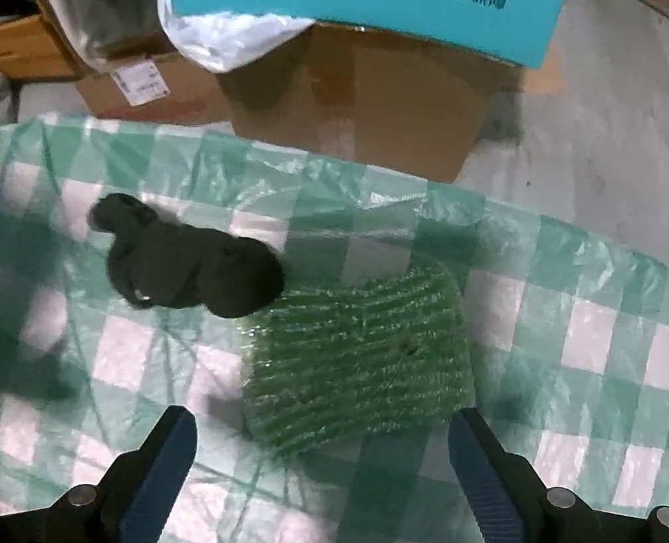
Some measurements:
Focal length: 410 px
> Point 659,189 nearer to the lens than point 361,249?
No
> farther from camera: point 505,331 or point 239,127?
Point 239,127
> Say the depth of point 170,284.
16.5cm
> From the viewpoint of this shot, is point 44,32 under 40cm away?
No
> Quick check: how far is point 170,284 from point 361,249?
8.8cm
> Tell me the distance from the viewpoint to point 560,256.
18.2cm
